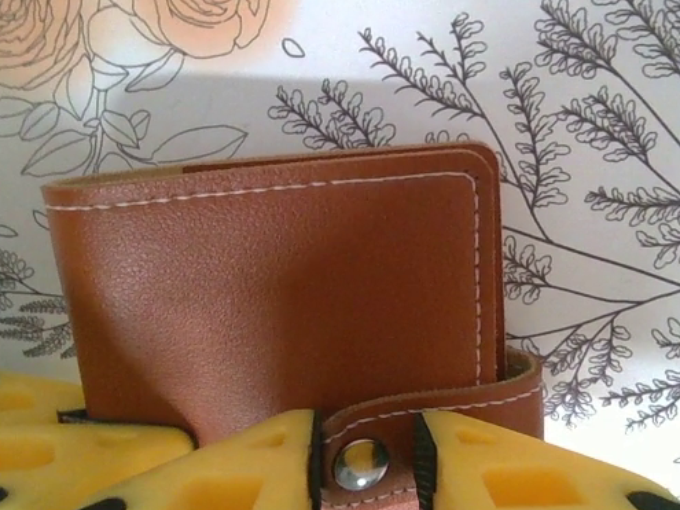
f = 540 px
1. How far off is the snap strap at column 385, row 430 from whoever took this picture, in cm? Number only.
9.1
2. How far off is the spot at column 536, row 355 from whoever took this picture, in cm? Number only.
10.5
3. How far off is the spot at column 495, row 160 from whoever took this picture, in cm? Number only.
8.4
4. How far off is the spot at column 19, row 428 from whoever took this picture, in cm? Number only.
9.2
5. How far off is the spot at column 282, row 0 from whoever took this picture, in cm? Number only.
9.6
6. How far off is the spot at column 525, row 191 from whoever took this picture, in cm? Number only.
9.7
